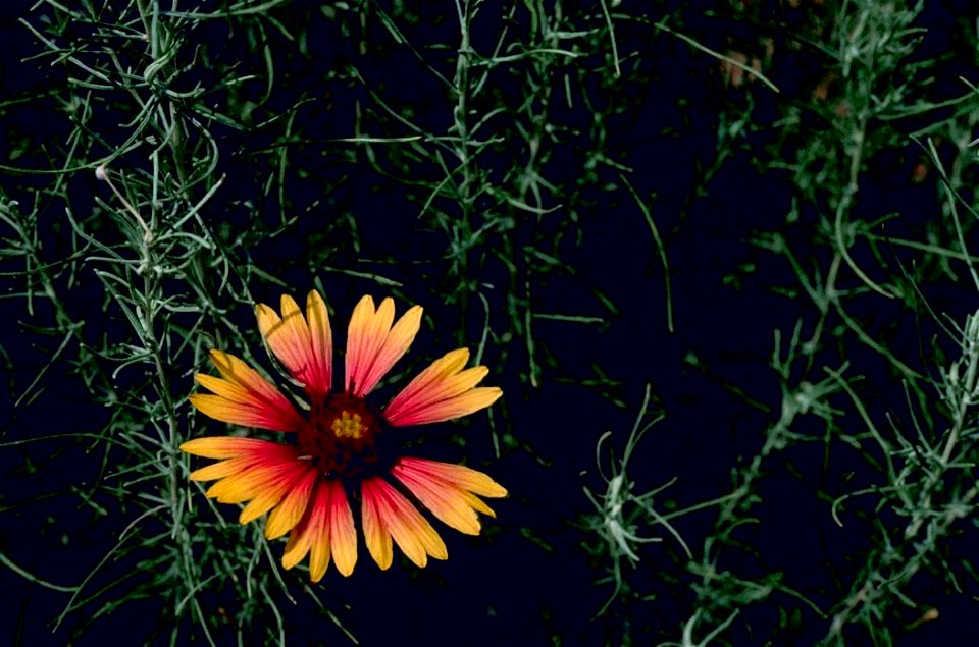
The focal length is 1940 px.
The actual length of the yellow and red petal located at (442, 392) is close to 0.020 m.
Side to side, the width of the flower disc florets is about 0.015 m.
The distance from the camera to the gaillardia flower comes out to 0.344 m.
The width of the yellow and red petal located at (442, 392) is 0.010 m.
